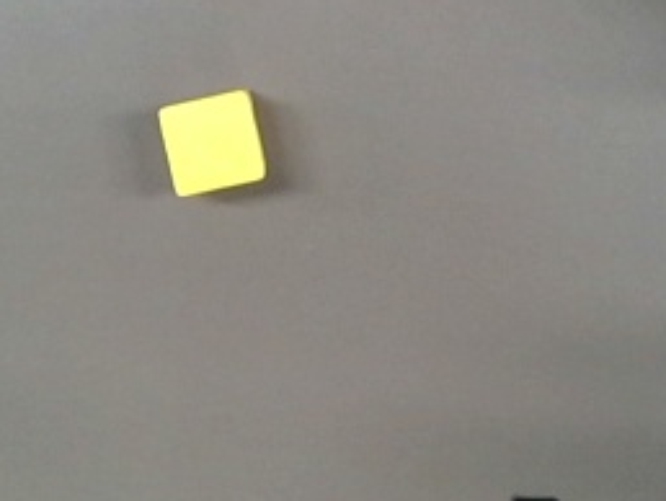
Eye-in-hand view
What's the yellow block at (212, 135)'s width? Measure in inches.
2.1 inches
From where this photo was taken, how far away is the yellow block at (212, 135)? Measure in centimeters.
54.4 centimeters
